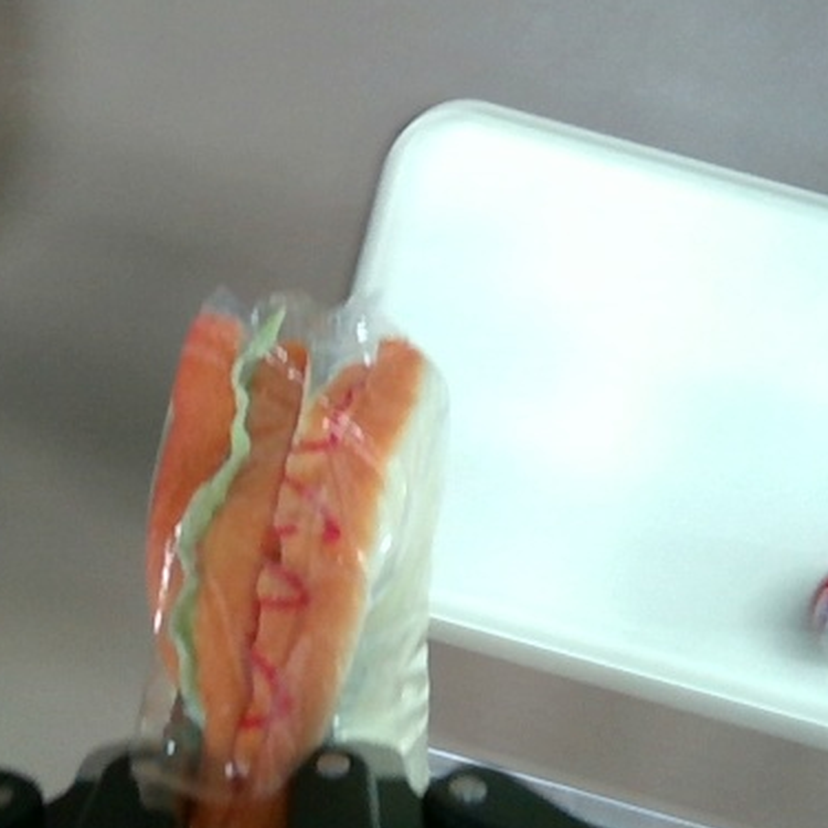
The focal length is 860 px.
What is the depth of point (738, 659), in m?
0.457
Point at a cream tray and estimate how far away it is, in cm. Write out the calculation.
Position in the image: (690, 394)
Edges: (636, 696), (775, 187)
Span in pixels = sqrt((775 - 636)^2 + (696 - 187)^2) = 528 px
Real span: about 27.8 cm
Depth = focal length * real span / span in pixels = 860 * 27.8 / 528 = 45.3 cm
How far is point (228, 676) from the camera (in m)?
0.126
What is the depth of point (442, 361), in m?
0.430
